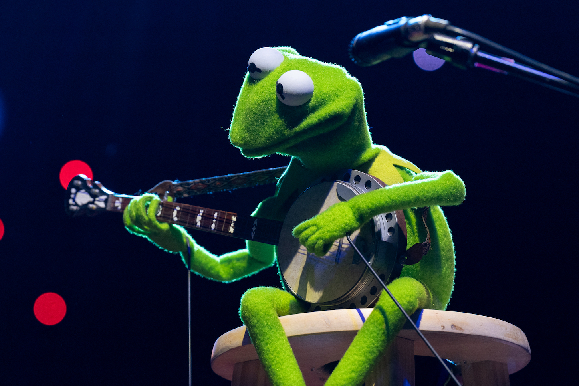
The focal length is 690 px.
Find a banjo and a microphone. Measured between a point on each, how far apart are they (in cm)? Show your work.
Banjo: at (293, 259), depth ≈ 95.8 cm
Microphone: at (393, 38), depth ≈ 75.2 cm
Difference across the image ≈ 28.0 cm
Depth difference = 95.8 - 75.2 = 20.6 cm
Straight-line distance = √(difference across the image² + depth difference²) = √(28.0² + 20.6²) = 34.8 cm
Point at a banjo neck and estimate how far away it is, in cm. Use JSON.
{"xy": [208, 219], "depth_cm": 105.2}
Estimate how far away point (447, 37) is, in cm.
73.1
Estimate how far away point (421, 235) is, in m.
0.919
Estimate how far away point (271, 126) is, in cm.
93.5
